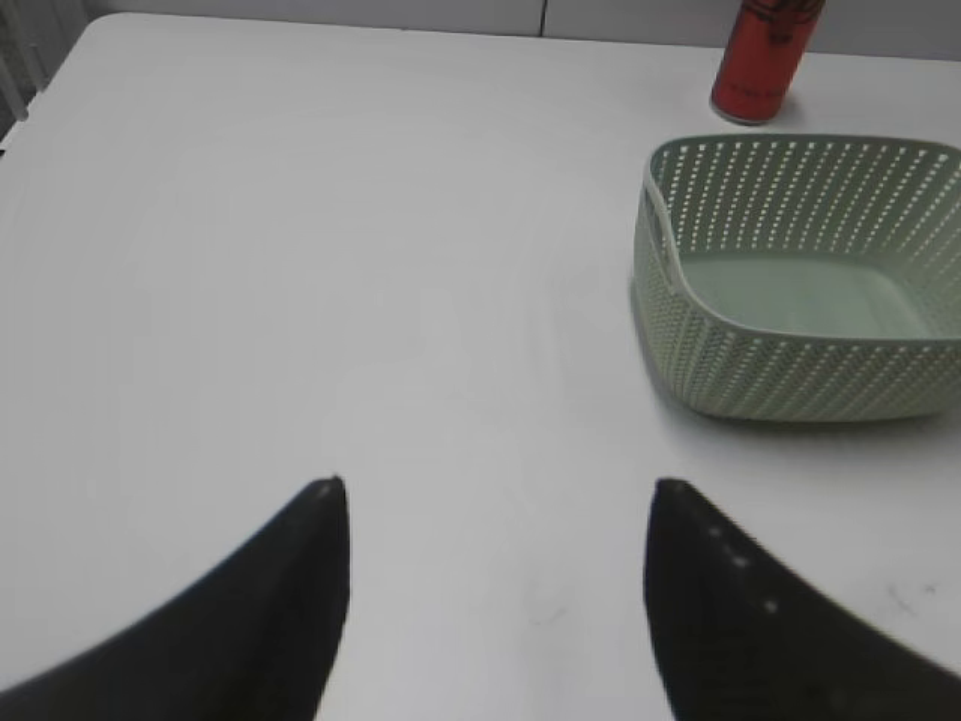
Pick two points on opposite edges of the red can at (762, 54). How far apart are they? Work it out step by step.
Real size ≈ 5.4 cm
Edges: (728, 43), (797, 66)
Apparent size = sqrt((797 - 728)^2 + (66 - 43)^2) = 73 px
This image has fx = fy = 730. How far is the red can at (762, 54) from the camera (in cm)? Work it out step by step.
Depth = focal length * real size / apparent size = 730 * 5.4 / 73 = 54.0 cm
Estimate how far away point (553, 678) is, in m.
0.315
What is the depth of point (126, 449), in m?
0.381
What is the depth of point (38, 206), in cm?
50.1
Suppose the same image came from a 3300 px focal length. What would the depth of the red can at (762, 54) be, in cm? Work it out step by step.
Depth = focal length * real size / apparent size = 3300 * 5.4 / 73 = 244.1 cm
